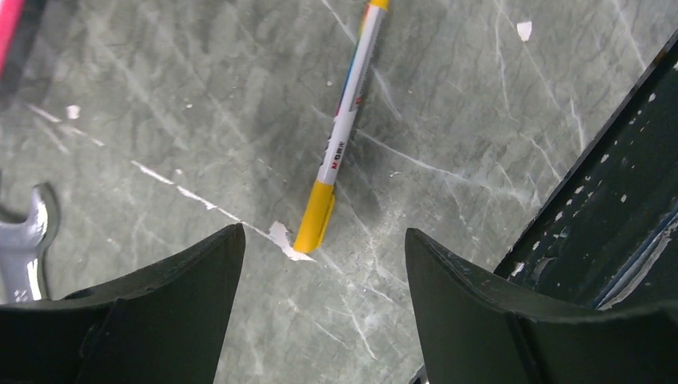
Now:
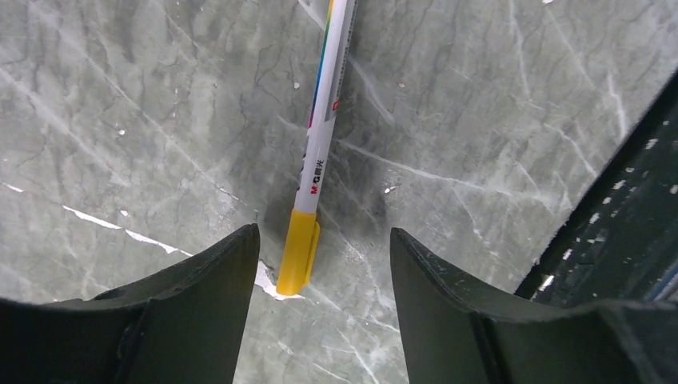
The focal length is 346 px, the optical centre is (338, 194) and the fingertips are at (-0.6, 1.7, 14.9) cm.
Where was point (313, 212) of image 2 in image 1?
[331, 184]
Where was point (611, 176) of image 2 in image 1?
[573, 182]
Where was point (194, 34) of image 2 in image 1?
[257, 36]
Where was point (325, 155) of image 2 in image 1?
[345, 139]
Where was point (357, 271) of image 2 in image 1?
[361, 242]
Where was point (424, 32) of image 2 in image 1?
[430, 53]
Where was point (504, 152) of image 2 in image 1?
[487, 153]
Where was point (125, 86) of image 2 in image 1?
[198, 71]
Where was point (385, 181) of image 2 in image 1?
[391, 167]
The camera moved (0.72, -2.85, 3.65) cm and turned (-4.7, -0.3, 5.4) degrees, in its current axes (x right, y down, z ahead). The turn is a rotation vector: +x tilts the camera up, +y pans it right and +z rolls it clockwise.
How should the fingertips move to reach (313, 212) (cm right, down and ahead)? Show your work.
Match in image 1: (331, 184)
Lens distortion: small
Corrected for the turn = (331, 184) rotated by (4.7, 0.3, -5.4) degrees = (331, 156)
Parallax in y = 156 - 212 = -56 px
Pixels from centre = 156 - 194 = -38 px
Depth = (focal length * move down - pixels from centre * move ahead) / parallax = (346 * (-2.85) - (-38) * 3.65) / (-56) = (-986.1 - (-138.7)) / (-56) = -847.4 / (-56) = 15.1 cm
Right of the camera = (x - centre x) * depth / focal length = (313 - 338) * 15.1 / 346 = -1.1 cm
Down from the camera = (y - centre y) * depth / focal length = (212 - 194) * 15.1 / 346 = 0.8 cm
Offset = (right, down, depth) - fingertips = (-1.1, 0.8, 15.1) - (-0.6, 1.7, 14.9) = (-0.5, -0.9, 0.2) cm
Between the fingers? maybe
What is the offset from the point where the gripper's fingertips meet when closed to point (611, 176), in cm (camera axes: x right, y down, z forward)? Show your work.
Match in image 1: (573, 182)
Lens distortion: small
Corrected for the turn = (573, 182) rotated by (4.7, 0.3, -5.4) degrees = (574, 131)
Parallax in y = 131 - 176 = -45 px
Pixels from centre = 131 - 194 = -63 px
Depth = (focal length * move down - pixels from centre * move ahead) / parallax = (346 * (-2.85) - (-63) * 3.65) / (-45) = (-986.1 - (-229.95)) / (-45) = -756.15 / (-45) = 16.8 cm
Right of the camera = (x - centre x) * depth / focal length = (611 - 338) * 16.8 / 346 = 13.3 cm
Down from the camera = (y - centre y) * depth / focal length = (176 - 194) * 16.8 / 346 = -0.9 cm
Offset = (right, down, depth) - fingertips = (13.3, -0.9, 16.8) - (-0.6, 1.7, 14.9) = (13.9, -2.6, 1.9) cm
Between the fingers? no
